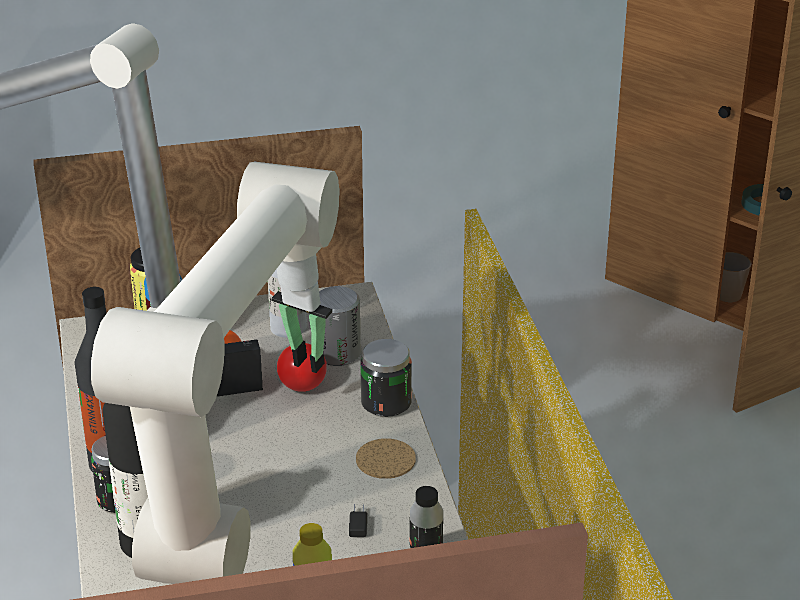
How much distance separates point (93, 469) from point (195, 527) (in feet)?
1.32

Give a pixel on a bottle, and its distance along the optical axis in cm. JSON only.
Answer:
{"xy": [426, 518], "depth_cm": 220.5}

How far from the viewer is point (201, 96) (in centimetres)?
497.5

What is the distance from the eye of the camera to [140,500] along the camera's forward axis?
7.186 ft

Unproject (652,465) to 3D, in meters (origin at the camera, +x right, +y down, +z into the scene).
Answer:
(0.542, 0.355, 3.519)

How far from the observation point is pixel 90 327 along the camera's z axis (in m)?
2.28

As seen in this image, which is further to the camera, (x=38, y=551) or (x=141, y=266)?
(x=38, y=551)

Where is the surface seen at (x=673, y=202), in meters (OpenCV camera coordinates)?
(0.647, -0.231, 3.877)

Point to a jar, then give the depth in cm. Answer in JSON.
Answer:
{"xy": [386, 377], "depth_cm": 246.9}

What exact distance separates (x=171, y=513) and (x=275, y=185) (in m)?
0.52

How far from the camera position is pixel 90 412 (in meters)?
2.34

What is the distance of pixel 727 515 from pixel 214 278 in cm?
176.6

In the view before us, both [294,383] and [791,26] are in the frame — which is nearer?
[294,383]

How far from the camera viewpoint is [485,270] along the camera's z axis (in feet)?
8.90

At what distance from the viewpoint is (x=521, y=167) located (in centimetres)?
460.5

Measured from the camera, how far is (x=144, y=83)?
2.20 m

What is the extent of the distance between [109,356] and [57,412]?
1.97 m

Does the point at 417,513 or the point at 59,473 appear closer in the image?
the point at 417,513

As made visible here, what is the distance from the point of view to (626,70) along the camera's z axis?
3.79 metres
